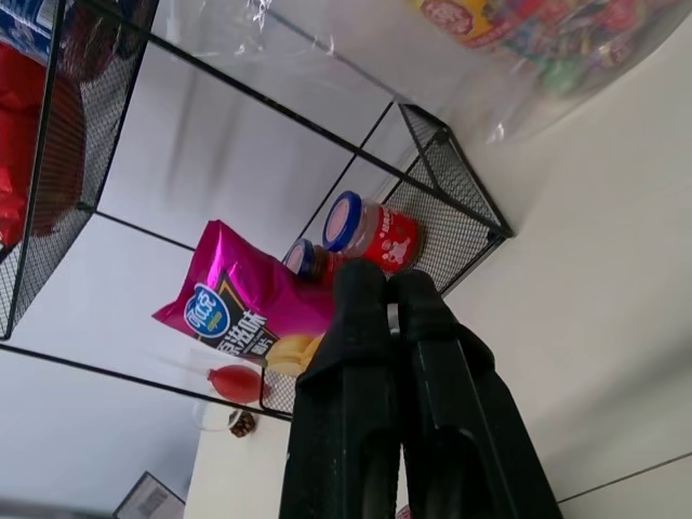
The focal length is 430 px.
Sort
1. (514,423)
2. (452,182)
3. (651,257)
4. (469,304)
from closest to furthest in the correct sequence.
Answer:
(514,423)
(651,257)
(469,304)
(452,182)

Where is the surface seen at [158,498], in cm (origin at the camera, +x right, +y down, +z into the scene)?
(-42.7, 55.9, 98.9)

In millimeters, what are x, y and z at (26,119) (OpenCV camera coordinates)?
(-223, -100, 299)

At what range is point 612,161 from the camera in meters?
0.255

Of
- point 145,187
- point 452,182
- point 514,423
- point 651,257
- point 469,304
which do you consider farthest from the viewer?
point 145,187

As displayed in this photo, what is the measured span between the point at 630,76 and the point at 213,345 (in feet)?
1.244

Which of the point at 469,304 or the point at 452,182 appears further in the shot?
the point at 452,182

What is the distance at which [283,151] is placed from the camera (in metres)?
0.503

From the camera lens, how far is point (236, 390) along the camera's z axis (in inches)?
22.83

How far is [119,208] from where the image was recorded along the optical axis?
550 mm

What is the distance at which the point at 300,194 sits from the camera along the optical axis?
21.31 inches

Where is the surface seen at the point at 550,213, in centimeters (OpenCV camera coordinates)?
(14.0, -3.1, 28.2)

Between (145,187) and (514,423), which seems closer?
(514,423)

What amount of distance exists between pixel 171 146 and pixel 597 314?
460 mm

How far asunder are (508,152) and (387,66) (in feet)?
0.482

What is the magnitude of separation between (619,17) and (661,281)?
16.0 cm

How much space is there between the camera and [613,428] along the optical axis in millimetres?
199

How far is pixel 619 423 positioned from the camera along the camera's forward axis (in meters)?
0.198

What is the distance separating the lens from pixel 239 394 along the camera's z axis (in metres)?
0.582

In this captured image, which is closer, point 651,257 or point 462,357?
point 462,357

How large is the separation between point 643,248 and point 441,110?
271mm

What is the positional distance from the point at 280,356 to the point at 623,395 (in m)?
0.275

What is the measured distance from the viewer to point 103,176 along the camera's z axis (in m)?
0.439
